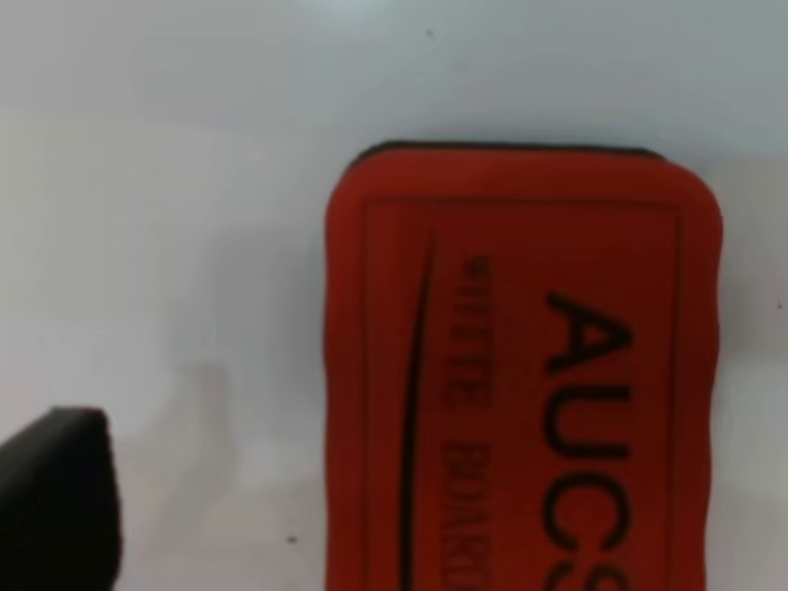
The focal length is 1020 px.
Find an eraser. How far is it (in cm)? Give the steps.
Position in the image: (521, 365)
Opposite edges: (325, 366), (715, 366)
Size in the image = 715 - 325 = 390 px
Actual size ≈ 6.0 cm
Depth = focal length × actual size / size in the image = 1020 × 6.0 / 390 = 15.7 cm
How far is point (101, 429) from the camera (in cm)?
11.4
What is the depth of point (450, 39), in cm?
16.9
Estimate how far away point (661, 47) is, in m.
0.171
